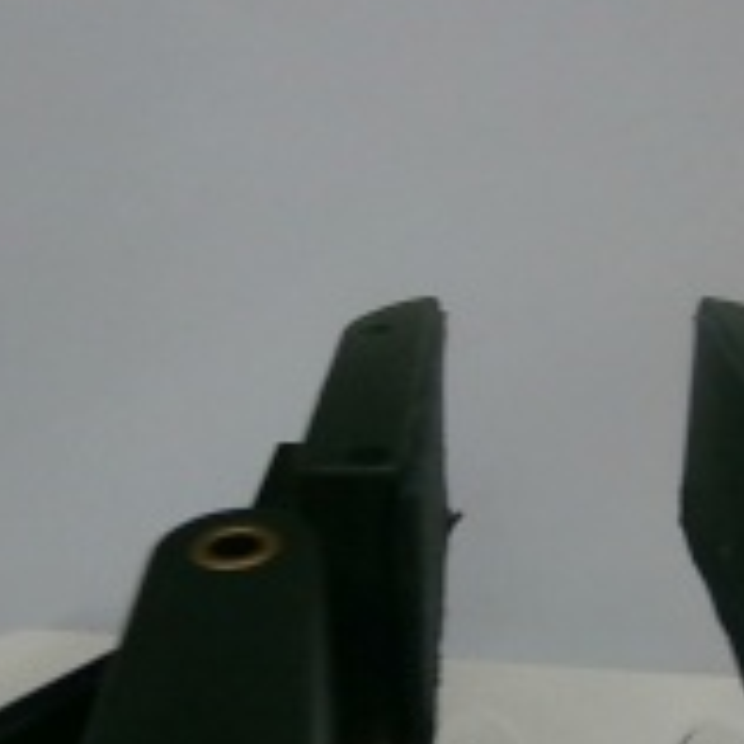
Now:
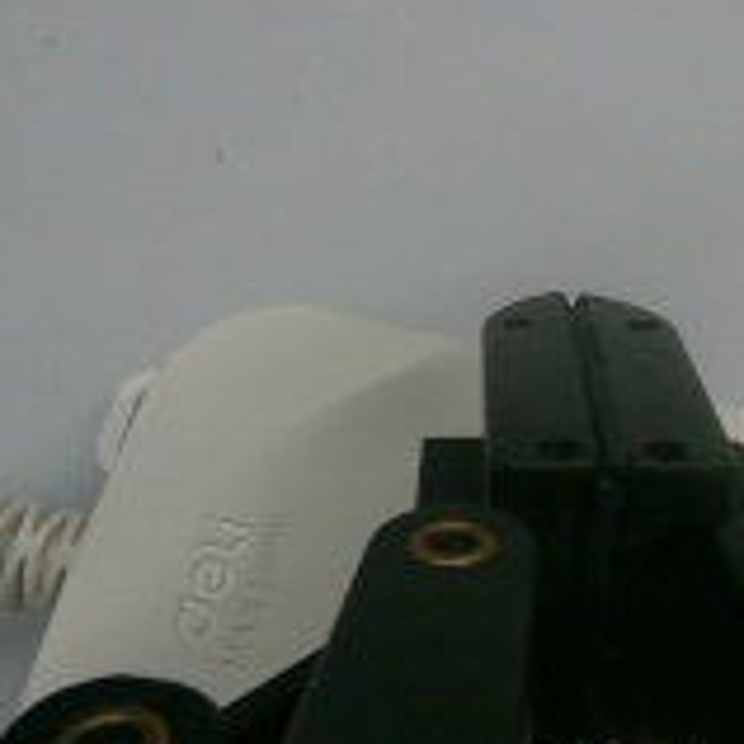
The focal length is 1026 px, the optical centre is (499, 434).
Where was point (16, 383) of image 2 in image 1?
out of view
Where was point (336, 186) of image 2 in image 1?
[77, 508]
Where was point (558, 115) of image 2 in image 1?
[248, 424]
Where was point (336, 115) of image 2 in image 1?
[74, 451]
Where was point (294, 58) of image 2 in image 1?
[38, 411]
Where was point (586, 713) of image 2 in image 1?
on the gripper
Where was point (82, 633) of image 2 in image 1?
out of view
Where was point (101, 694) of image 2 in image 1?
on the gripper
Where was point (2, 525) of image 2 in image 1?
out of view
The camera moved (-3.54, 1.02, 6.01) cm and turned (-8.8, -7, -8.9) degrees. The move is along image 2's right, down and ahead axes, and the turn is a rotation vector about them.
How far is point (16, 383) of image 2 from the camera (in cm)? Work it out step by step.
Same point in image 1: out of view, so can't triangulate
Depth ≈ 14.8 cm
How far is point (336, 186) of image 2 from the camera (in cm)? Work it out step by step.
Same point in image 1: (77, 508)
Lens distortion: small
Without the rotation = (77, 508) rotated by (8.8, 7, 8.9) degrees = (221, 296)
Shift in x = 221 - 336 = -115 px
Pixels from centre = 221 - 499 = -278 px
Depth = (focal length × move right - pixels from centre × move ahead) / shift = (1026 × (-3.54) - (-278) × 6.01) / (-115) = (-3632.04 - (-1670.78)) / (-115) = -1961.26 / (-115) = 17.1 cm
